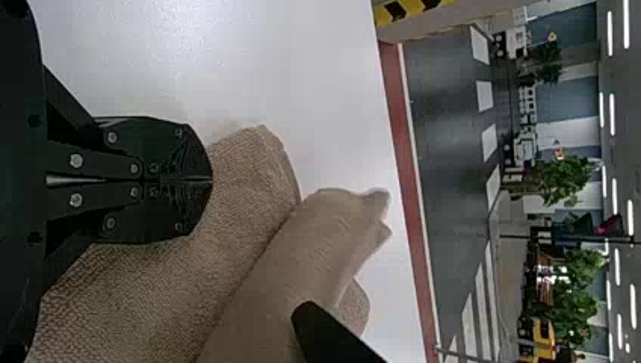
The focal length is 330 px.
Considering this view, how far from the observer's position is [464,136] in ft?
15.975

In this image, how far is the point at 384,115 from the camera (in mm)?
448

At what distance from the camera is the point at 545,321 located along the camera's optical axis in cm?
832.0

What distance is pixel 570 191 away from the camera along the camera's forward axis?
7430 millimetres

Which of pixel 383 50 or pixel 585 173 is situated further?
pixel 585 173

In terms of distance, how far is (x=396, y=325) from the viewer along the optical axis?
0.454m

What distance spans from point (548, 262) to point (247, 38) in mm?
13652

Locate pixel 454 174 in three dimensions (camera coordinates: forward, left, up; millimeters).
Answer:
(4215, -1724, 70)

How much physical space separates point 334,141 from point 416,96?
301.0cm

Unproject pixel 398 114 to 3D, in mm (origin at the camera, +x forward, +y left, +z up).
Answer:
(2702, -641, 544)

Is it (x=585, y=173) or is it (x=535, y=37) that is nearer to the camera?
(x=585, y=173)

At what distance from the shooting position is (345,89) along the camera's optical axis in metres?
0.370

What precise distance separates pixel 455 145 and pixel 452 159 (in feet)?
0.991

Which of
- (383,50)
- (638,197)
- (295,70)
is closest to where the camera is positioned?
(295,70)

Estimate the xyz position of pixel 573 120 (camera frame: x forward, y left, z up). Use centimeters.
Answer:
(1176.7, -919.0, 217.6)

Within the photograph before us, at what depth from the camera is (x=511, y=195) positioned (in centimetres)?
794.0

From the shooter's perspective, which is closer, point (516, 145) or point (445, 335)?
point (445, 335)

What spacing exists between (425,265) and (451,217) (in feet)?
3.720

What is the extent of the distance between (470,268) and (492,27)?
5.381m

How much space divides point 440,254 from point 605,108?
10839 millimetres

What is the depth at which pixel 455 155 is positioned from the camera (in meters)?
4.328

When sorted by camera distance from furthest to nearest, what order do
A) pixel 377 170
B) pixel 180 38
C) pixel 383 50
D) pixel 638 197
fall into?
pixel 638 197
pixel 383 50
pixel 377 170
pixel 180 38

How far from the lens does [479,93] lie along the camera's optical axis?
6.228 m
